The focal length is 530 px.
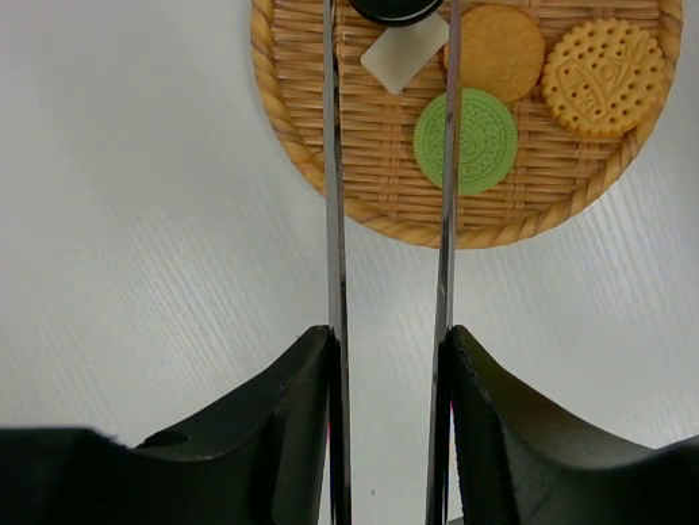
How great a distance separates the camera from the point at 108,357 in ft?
0.926

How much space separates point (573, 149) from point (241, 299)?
0.569 feet

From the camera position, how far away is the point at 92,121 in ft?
0.843

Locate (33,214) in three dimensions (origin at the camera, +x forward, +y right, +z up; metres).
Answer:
(0.269, -0.156, 0.024)

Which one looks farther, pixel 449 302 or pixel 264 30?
pixel 449 302

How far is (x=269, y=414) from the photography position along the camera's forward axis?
8.6 centimetres

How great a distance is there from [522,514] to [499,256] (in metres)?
0.205

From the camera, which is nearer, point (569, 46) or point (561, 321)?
point (569, 46)

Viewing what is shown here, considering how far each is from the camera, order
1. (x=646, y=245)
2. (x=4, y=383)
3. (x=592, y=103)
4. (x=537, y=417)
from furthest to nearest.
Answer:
1. (x=4, y=383)
2. (x=646, y=245)
3. (x=592, y=103)
4. (x=537, y=417)

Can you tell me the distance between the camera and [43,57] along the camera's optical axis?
0.829 feet

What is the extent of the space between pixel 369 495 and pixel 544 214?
17.8 centimetres

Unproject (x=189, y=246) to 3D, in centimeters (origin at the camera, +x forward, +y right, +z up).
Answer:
(26.6, -7.8, 0.8)

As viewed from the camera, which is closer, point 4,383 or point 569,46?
point 569,46

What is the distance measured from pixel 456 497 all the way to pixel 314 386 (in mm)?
211

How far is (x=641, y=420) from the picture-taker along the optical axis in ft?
0.878

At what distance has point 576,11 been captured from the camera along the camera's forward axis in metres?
0.219

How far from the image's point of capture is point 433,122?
0.735 ft

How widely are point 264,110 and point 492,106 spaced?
0.317 feet

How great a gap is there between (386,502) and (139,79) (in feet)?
0.821

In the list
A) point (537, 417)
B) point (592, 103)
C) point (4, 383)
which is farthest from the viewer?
point (4, 383)

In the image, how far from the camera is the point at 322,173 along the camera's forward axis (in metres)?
0.233

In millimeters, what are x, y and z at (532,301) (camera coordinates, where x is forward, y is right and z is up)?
(259, 91, -19)

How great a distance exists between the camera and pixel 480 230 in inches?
9.16
